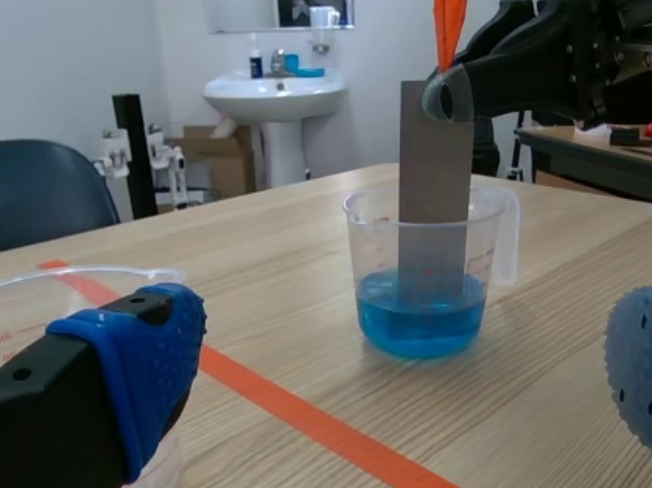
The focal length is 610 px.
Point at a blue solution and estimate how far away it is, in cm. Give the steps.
Location: (424, 327)
Edge pixels: (358, 310), (481, 320)
Span in pixels = sqrt((481 - 358)**2 + (320 - 310)**2) = 123 px
Real span ~ 7.3 cm
Distance from the camera = focal length * real span / span in pixels = 610 * 7.3 / 123 = 36.2 cm
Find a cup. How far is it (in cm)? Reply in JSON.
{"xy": [424, 278], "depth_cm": 33.5}
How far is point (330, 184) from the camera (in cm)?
79.2
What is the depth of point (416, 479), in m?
0.266
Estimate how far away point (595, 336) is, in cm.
38.8
